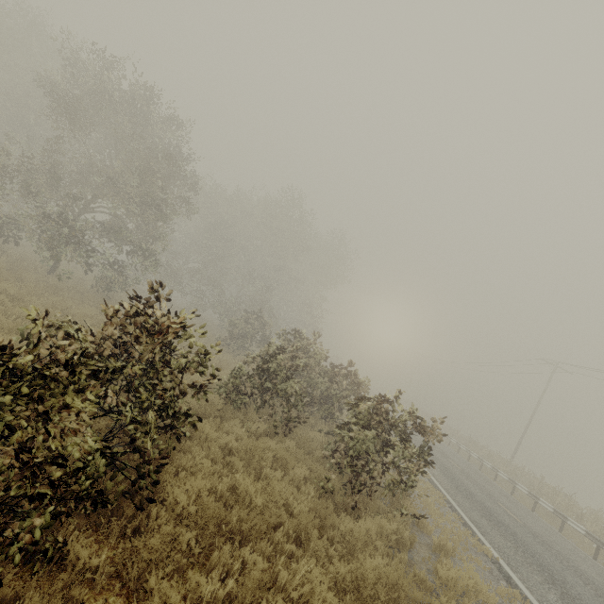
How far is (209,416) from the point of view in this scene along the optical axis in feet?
28.2

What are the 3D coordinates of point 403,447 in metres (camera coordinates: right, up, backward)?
(2.51, -3.61, -7.48)

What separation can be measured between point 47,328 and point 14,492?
2.67 m

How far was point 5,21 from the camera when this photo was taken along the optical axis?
21375 mm

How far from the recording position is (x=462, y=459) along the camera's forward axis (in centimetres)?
2411

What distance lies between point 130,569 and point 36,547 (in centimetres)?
97

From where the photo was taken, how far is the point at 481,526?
10016 millimetres

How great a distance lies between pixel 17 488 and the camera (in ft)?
7.75

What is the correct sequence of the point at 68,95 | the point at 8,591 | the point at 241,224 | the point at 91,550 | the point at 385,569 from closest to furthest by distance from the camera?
the point at 8,591 → the point at 91,550 → the point at 385,569 → the point at 68,95 → the point at 241,224

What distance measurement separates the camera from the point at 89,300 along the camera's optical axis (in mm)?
15422

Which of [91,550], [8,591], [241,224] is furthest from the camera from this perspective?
[241,224]

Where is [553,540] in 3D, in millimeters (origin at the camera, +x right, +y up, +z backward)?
(10261, -9721, -12320)

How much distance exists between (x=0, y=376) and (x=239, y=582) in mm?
3522

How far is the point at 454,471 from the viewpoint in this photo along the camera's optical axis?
16.7 meters

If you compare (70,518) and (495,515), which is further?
(495,515)

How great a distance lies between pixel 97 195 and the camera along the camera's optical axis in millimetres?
16016

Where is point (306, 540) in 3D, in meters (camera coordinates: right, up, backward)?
(0.07, -4.06, -5.15)

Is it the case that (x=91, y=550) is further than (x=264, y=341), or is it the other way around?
(x=264, y=341)

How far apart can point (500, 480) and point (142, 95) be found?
34868 millimetres

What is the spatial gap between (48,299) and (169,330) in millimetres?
11908

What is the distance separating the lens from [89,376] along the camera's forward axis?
10.4 ft

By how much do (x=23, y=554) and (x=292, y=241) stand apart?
103 feet

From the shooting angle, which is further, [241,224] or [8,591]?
[241,224]
